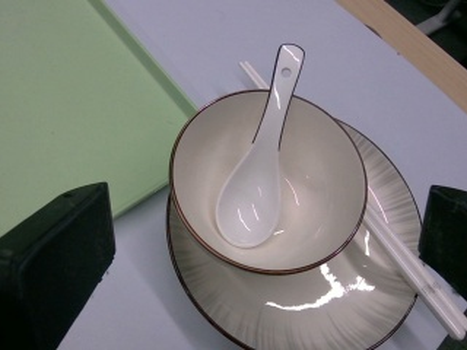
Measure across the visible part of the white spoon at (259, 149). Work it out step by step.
Physical size ~ 13.2 cm
Opposite edges: (240, 247), (280, 47)
Apparent size = sqrt((280 - 240)**2 + (247 - 47)**2) = 204 px
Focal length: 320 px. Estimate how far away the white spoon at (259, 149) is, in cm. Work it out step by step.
Distance = focal length * physical size / apparent size = 320 * 13.2 / 204 = 20.7 cm
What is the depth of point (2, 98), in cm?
24.9
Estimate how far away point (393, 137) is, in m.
0.29
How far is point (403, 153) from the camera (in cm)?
28.7
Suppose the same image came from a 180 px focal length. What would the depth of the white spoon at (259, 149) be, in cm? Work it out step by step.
Distance = focal length * physical size / apparent size = 180 * 13.2 / 204 = 11.6 cm
